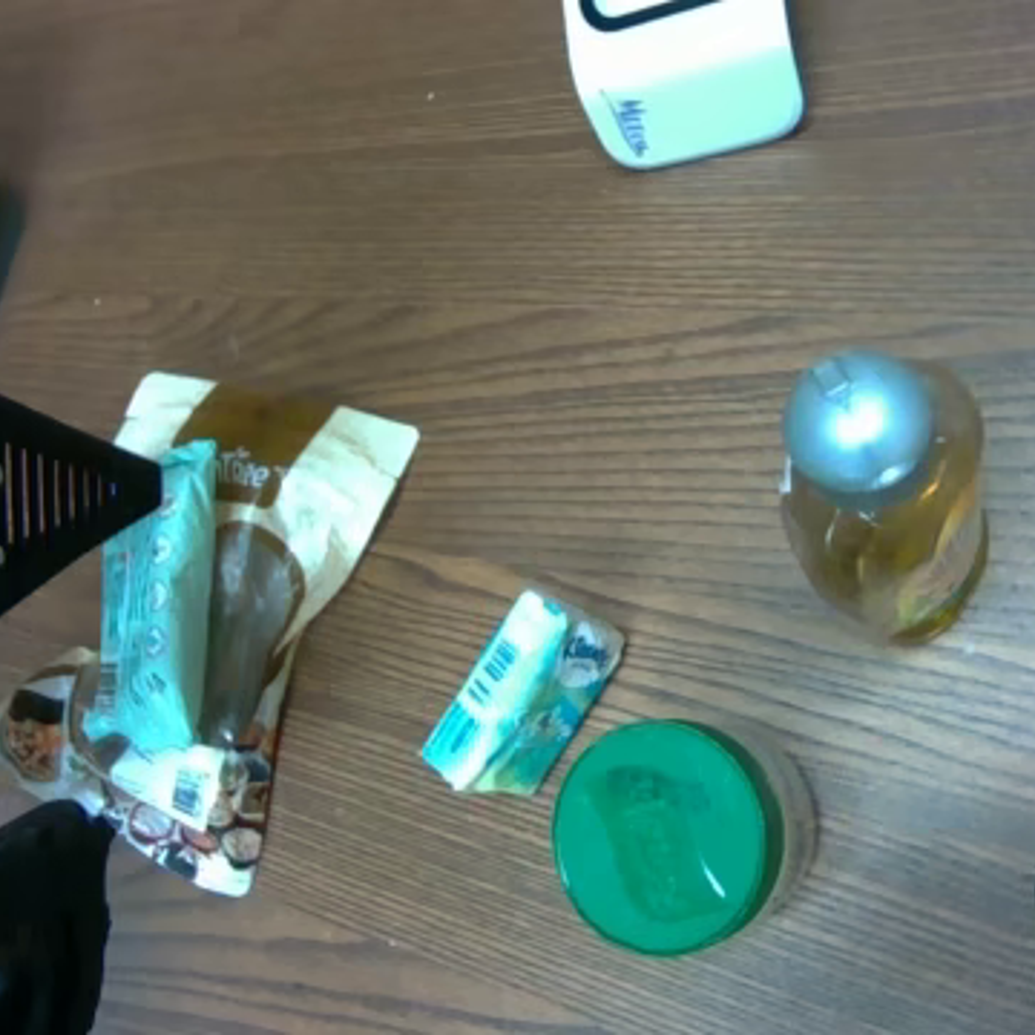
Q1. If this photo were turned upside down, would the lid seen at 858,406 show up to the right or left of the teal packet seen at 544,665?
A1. Left

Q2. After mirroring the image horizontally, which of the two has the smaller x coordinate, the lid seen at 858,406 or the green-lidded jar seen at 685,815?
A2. The lid

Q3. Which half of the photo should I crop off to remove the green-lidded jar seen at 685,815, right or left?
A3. Right

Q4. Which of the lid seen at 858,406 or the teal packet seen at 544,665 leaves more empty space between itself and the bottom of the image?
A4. The lid

